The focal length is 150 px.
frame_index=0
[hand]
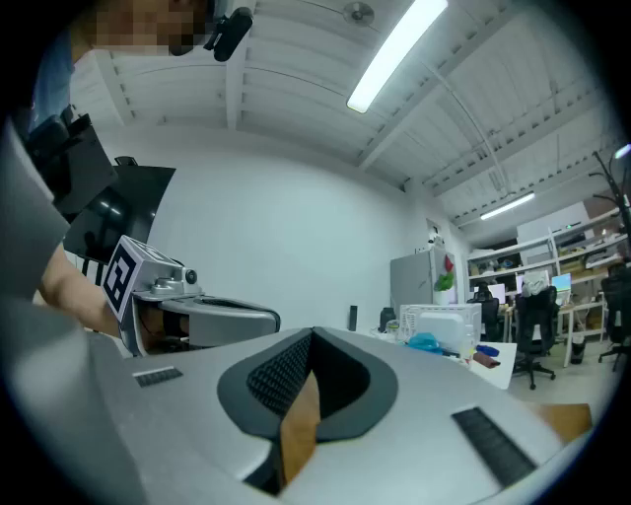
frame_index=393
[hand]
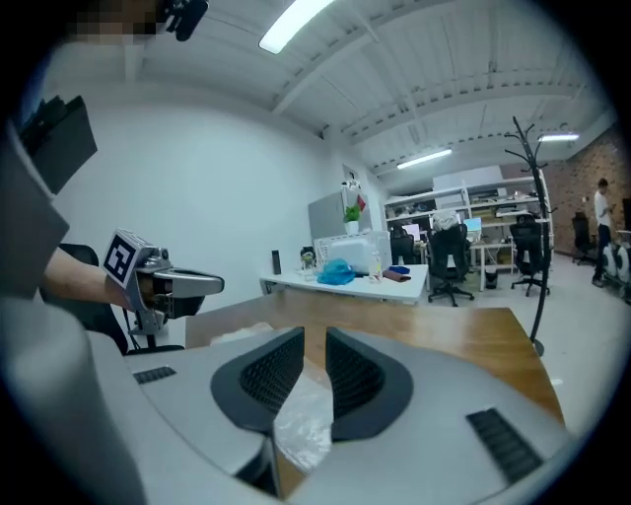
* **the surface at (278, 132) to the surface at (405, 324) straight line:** 2.1 metres
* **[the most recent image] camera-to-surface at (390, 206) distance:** 3.4 metres
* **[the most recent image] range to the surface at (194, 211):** 0.9 metres
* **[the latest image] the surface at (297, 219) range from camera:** 1.6 metres
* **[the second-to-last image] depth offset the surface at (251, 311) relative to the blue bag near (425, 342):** -0.5 metres
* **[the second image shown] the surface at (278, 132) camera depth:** 1.5 metres
